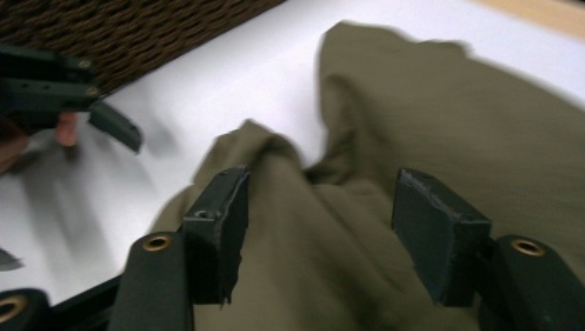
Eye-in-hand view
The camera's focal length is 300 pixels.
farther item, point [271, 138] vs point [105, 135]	point [105, 135]
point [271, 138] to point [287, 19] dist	9in
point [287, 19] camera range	13in
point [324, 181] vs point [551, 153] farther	point [324, 181]
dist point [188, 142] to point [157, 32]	5in
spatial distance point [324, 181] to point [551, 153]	4in
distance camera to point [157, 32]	11in
